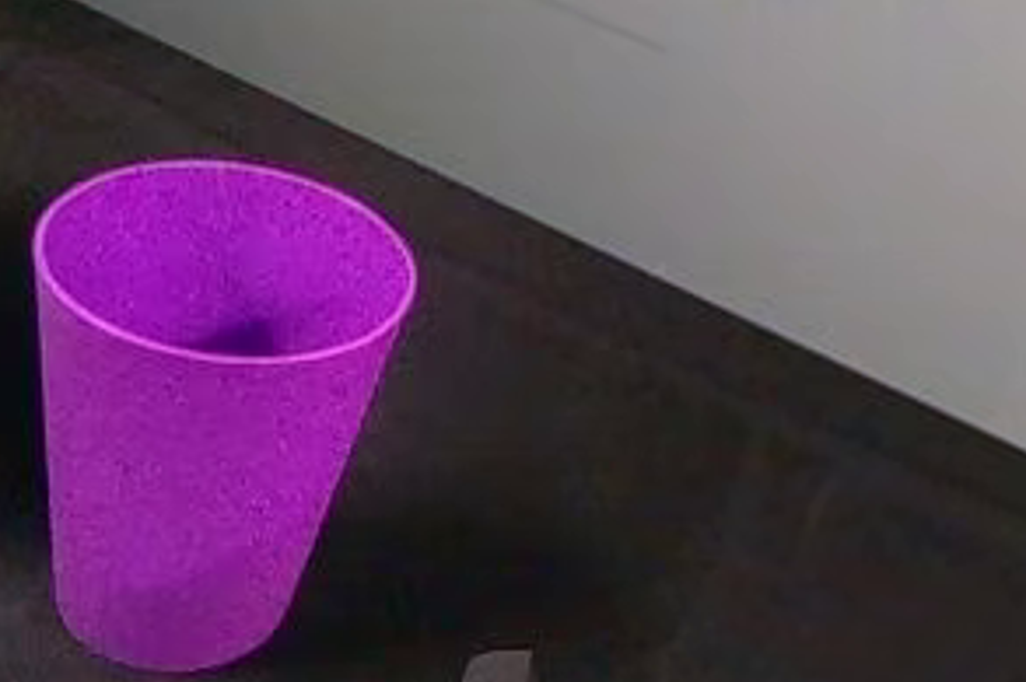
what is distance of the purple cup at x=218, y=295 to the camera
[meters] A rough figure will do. 0.27m
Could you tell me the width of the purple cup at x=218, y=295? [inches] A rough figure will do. 2in
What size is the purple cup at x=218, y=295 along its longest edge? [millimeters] 97mm
